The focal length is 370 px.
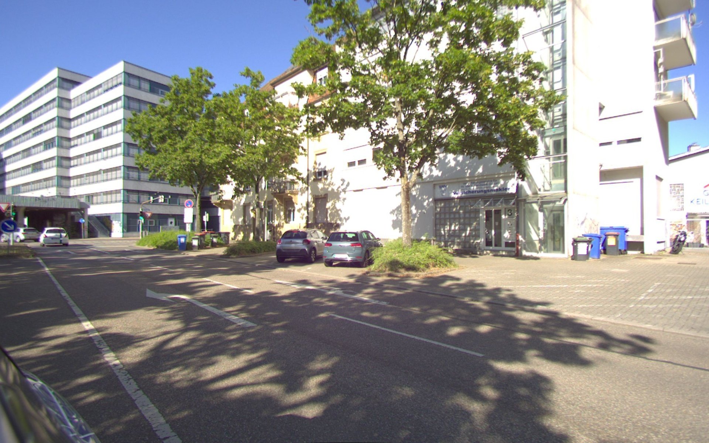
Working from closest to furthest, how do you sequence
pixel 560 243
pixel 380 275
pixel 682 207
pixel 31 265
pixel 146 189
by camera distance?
1. pixel 380 275
2. pixel 31 265
3. pixel 560 243
4. pixel 682 207
5. pixel 146 189

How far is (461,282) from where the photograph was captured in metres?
10.7

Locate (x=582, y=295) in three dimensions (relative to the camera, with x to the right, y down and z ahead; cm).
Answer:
(544, 171, 858)

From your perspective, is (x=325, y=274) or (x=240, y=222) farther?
(x=240, y=222)

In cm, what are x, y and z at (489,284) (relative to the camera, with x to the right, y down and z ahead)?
(393, 175, 1033)

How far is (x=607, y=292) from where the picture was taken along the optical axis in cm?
892

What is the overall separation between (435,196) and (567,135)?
274 inches

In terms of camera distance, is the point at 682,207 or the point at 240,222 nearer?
the point at 682,207

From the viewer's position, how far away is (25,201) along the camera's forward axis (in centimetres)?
5242

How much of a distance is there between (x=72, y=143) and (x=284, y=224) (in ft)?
216

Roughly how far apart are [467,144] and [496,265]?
15.2 feet

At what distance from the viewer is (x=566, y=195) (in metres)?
15.9

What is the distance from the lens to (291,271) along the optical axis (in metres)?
14.0

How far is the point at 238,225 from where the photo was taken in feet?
127

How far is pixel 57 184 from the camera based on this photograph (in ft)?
235

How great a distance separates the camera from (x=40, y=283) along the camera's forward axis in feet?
32.6

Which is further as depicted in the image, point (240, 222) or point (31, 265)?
point (240, 222)

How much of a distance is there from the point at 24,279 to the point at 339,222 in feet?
59.9

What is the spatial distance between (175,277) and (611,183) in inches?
826

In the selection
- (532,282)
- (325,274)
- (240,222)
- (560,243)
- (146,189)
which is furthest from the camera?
(146,189)

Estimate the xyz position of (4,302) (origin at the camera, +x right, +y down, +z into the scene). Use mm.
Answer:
(-6818, 1583, 7294)

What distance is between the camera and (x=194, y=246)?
2535 centimetres

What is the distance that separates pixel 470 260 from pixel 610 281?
6141 millimetres
